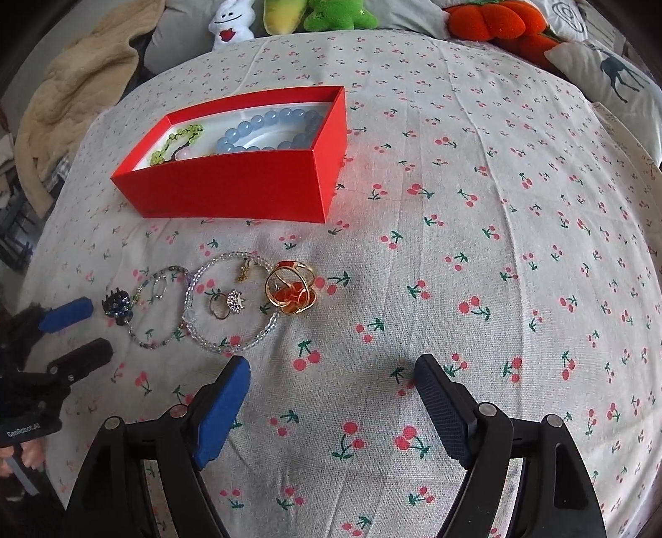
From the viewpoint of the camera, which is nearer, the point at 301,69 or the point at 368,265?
the point at 368,265

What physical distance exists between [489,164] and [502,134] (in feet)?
0.242

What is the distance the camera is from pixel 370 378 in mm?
110

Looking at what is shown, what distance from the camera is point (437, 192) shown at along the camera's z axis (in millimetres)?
160

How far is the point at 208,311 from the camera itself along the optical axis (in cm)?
13.9

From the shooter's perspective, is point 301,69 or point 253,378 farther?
point 301,69

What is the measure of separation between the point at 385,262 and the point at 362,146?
114 mm

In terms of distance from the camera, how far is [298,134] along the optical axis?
0.481 ft

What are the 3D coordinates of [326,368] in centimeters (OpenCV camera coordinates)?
(-0.2, 4.6, 11.5)

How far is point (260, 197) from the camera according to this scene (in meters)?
0.148

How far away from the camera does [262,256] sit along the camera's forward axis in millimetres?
152

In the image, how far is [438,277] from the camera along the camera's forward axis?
0.131 meters

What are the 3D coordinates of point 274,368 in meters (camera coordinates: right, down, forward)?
(-0.028, 0.048, 0.117)

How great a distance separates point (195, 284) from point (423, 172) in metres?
0.176

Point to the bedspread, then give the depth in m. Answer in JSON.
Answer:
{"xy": [477, 247], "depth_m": 0.137}

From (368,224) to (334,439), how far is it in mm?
118

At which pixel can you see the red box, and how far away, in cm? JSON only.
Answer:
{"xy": [232, 189], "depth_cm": 14.4}

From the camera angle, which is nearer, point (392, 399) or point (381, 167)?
point (392, 399)

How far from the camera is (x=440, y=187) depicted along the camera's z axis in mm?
162
